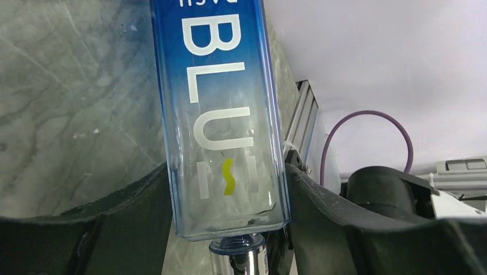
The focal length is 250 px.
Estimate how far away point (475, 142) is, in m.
0.482
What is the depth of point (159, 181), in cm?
11.1
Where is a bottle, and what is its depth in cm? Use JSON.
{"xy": [228, 187], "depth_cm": 11.8}
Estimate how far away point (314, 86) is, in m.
0.502
